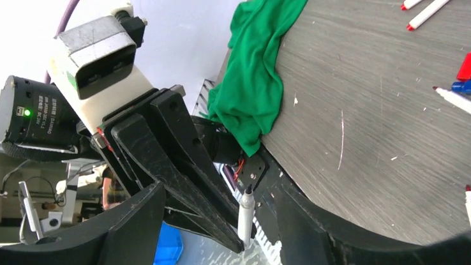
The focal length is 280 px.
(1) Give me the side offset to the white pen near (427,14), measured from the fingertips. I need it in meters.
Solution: right by 0.215m
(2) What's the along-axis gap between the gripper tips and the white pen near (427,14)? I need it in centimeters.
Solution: roughly 21.3cm
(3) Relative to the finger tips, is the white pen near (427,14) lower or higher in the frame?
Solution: higher
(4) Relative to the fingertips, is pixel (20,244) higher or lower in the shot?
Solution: lower
